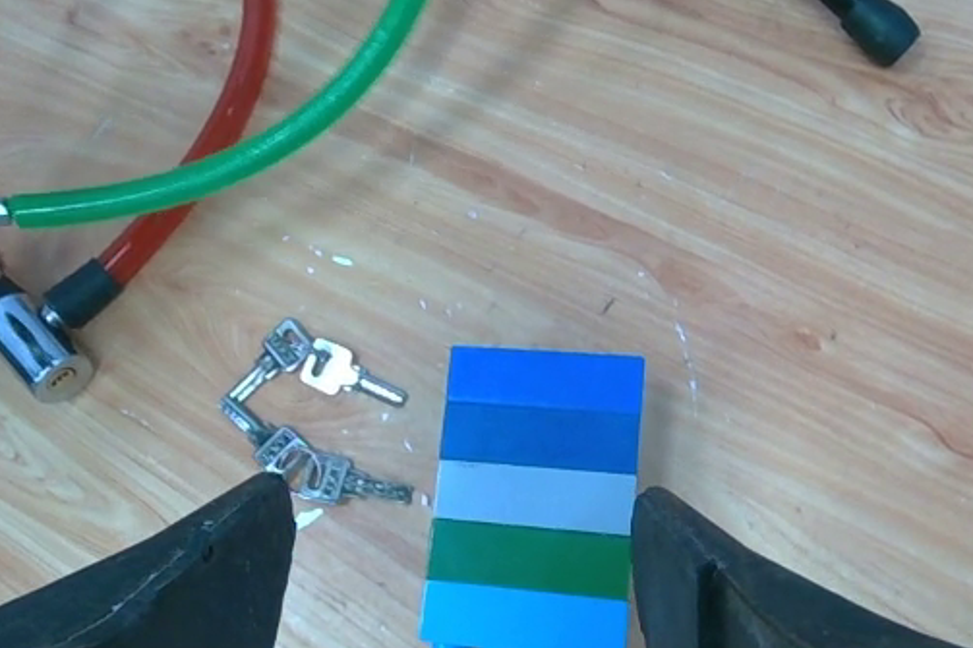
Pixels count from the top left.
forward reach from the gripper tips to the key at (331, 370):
127 mm
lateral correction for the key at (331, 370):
left 55 mm
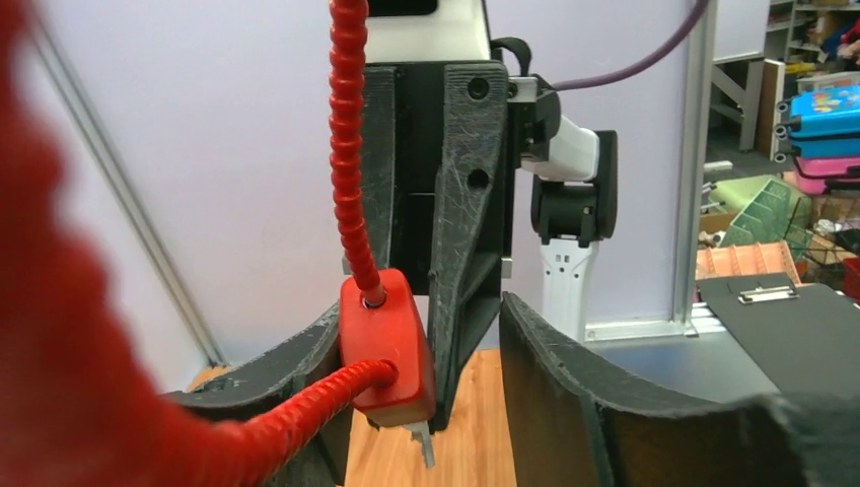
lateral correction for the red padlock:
left 11 mm
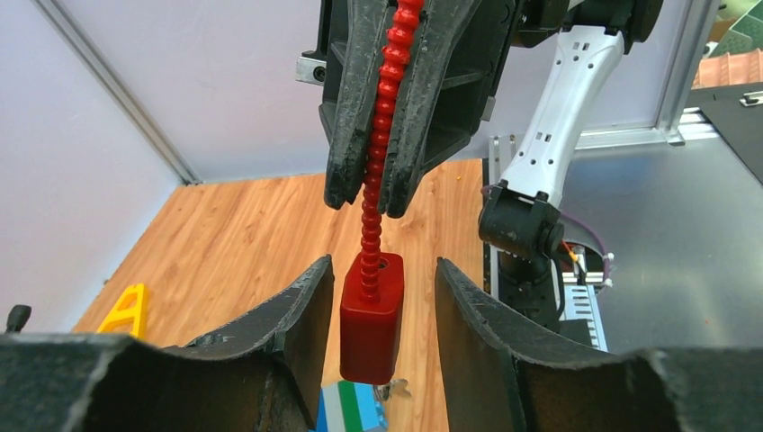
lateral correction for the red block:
left 4 mm
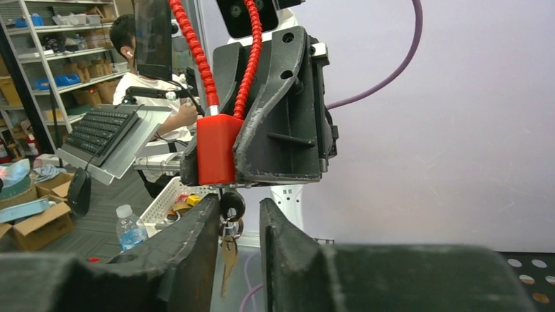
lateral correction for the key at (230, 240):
left 4 mm
